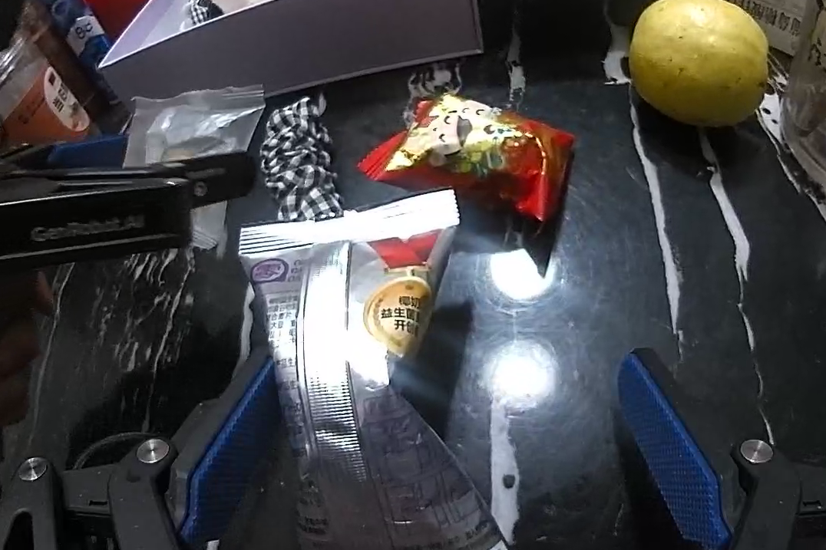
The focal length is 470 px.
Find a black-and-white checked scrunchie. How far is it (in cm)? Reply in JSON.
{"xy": [295, 151], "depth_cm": 17.2}
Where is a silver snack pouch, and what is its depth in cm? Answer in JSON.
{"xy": [397, 532], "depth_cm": 9.0}
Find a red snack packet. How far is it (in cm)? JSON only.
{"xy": [461, 144], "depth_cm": 15.1}
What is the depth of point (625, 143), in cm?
18.2
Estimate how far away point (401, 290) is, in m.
0.111
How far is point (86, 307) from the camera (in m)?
0.184
